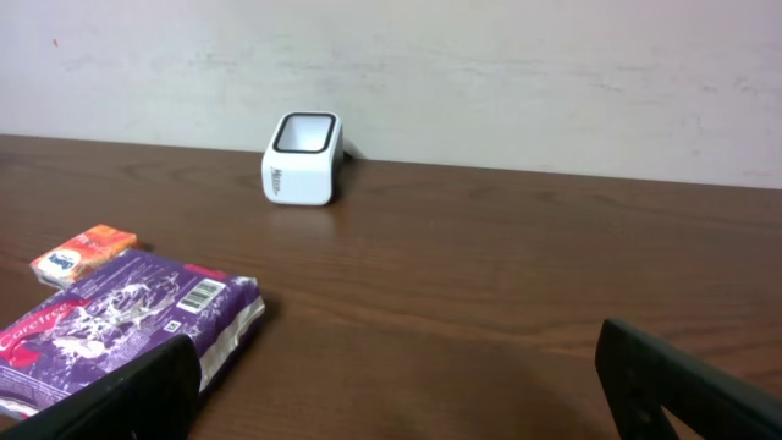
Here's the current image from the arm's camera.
A curtain drawn across the picture starting from the left side would cover which first, the barcode or the orange-red pack?
Options: the barcode | the orange-red pack

the orange-red pack

If I drag the orange-red pack straight toward the barcode, which way does it move in the image, left or right?
Options: left | right

right

To get farther from the purple packet located at 150,298, which way should the gripper slide sideways in the camera's view, right or left?
Options: right | left

right

